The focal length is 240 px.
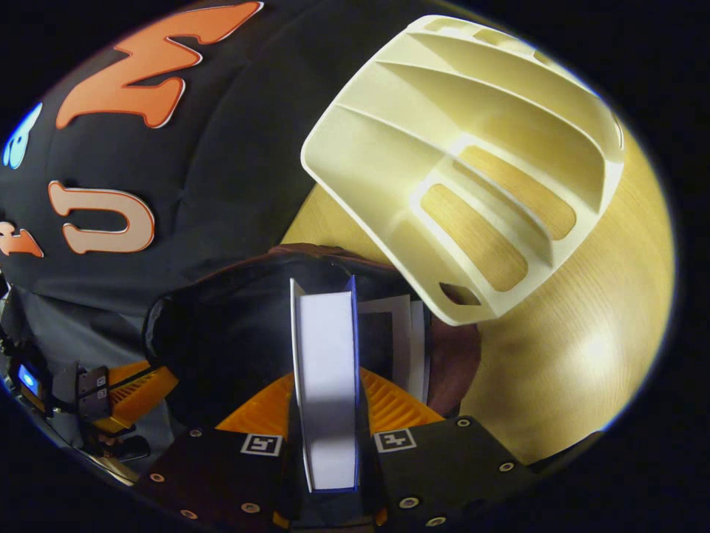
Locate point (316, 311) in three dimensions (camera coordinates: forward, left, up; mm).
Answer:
(117, 19, -26)

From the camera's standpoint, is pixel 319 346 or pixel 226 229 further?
pixel 226 229

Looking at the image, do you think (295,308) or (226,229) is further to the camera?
(226,229)

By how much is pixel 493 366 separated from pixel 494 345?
35mm

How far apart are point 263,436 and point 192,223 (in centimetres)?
55.0

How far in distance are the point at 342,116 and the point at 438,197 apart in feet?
0.58

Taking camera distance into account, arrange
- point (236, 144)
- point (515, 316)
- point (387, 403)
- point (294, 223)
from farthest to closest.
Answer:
point (294, 223) > point (236, 144) > point (515, 316) > point (387, 403)

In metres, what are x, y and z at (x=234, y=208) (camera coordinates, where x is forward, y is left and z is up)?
(0.479, 0.272, 0.155)

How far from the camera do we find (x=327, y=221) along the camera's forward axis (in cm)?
51.6

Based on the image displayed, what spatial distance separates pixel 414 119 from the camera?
0.23 metres

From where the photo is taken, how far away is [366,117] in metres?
0.21

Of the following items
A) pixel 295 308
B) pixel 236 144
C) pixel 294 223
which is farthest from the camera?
pixel 294 223

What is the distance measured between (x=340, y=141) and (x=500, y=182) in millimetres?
207

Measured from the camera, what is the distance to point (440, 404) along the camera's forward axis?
0.20 meters

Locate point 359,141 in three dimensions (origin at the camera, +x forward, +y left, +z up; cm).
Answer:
(23.9, -1.1, 16.2)

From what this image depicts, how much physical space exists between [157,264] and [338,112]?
0.61m

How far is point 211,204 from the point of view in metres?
0.44

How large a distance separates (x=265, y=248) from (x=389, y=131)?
53.1 cm

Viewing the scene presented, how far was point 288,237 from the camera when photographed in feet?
2.08

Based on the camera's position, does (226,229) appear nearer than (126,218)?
No

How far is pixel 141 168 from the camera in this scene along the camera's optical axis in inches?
10.67

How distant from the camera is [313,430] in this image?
0.10 meters

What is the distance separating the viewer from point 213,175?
1.259ft
